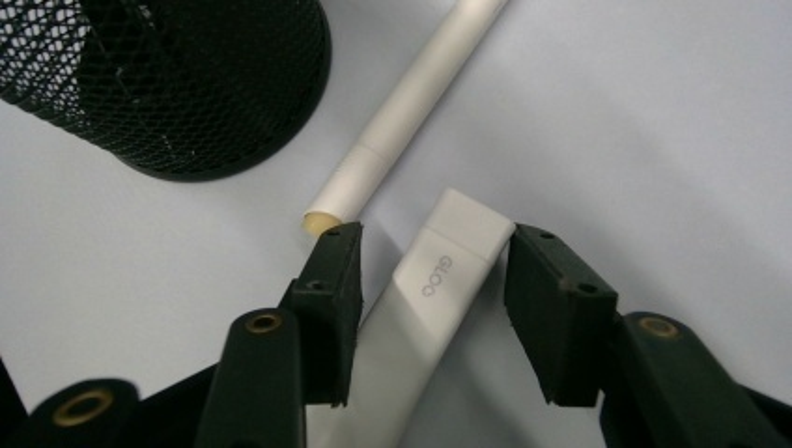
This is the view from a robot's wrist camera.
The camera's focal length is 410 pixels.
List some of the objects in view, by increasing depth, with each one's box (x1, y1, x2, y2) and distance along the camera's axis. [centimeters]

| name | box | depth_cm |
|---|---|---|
| black mesh pen holder | [0, 0, 331, 181] | 9.2 |
| white cylindrical pen | [306, 190, 514, 448] | 9.2 |
| white cylindrical pen | [303, 0, 508, 235] | 11.3 |

